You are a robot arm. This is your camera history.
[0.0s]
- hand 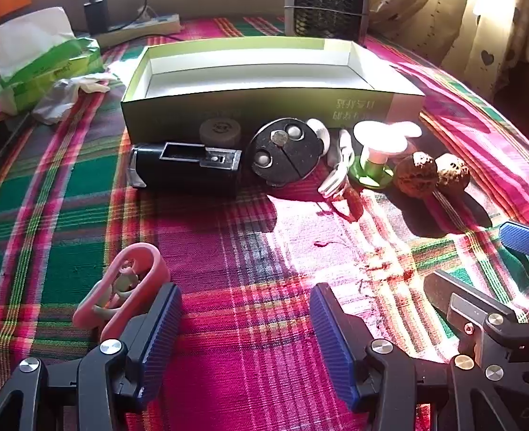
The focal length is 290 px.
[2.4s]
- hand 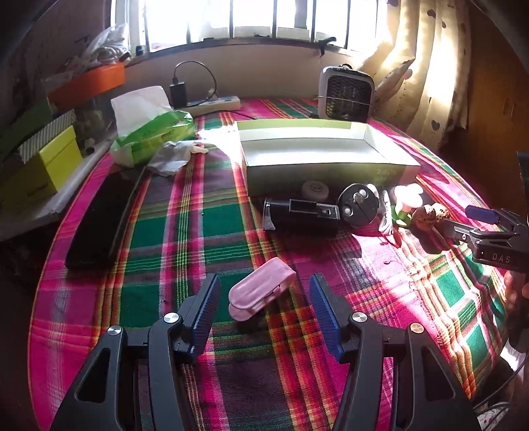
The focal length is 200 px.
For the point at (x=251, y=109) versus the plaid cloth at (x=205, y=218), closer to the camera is the plaid cloth at (x=205, y=218).
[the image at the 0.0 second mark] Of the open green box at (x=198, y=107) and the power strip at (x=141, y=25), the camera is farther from the power strip.
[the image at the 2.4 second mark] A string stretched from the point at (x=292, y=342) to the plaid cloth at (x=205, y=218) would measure 13.3 centimeters.
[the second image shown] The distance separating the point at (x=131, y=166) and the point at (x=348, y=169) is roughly 28.9 centimeters.
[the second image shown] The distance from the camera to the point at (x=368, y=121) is 35.3 centimeters.
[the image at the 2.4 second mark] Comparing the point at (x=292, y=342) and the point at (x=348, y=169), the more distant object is the point at (x=348, y=169).
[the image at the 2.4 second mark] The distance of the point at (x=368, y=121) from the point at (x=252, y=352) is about 45.1 centimeters.
